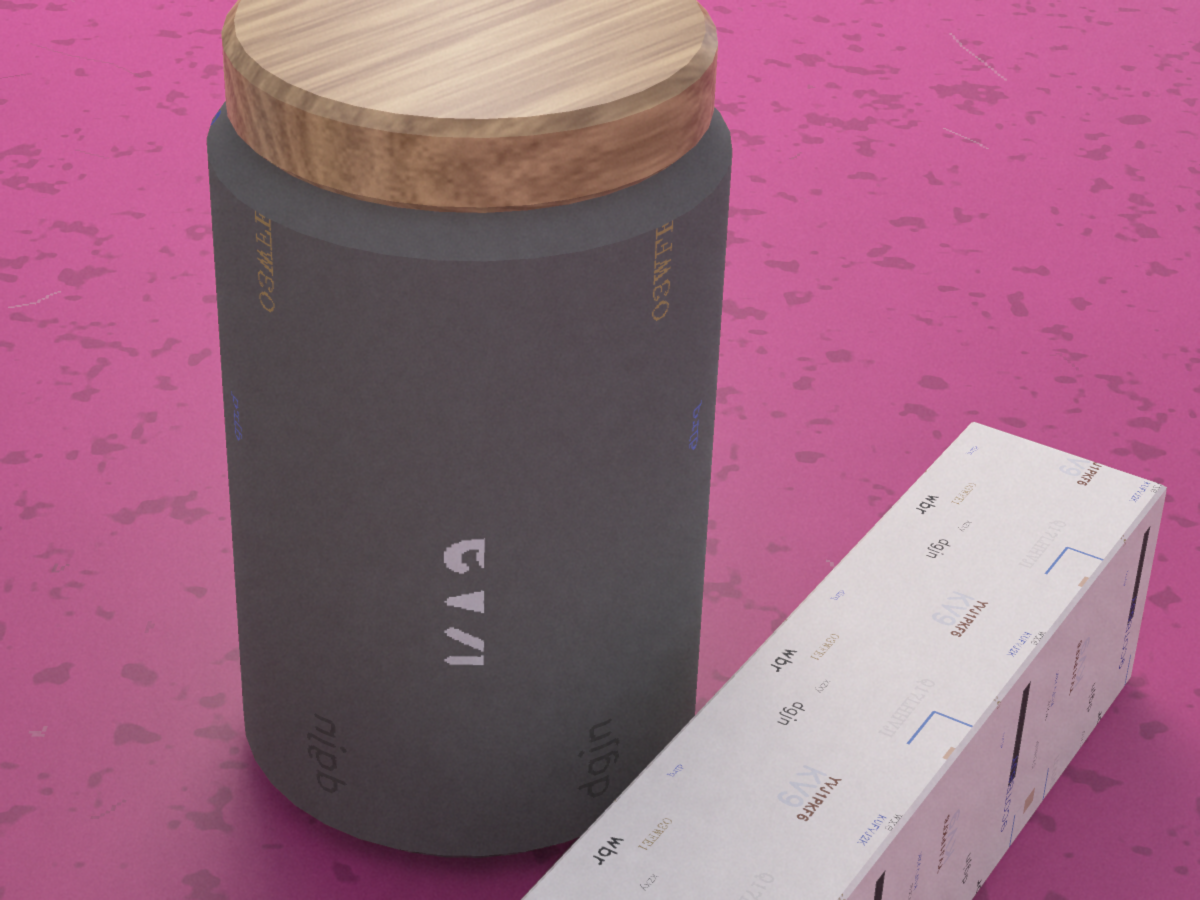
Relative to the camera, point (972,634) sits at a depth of 40.2 cm.
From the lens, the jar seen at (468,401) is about 36.1 cm away.
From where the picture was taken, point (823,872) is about 35.3 cm away.
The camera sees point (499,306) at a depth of 35.3 cm.
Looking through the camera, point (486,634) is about 38.5 cm away.
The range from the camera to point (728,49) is 71.3 cm.
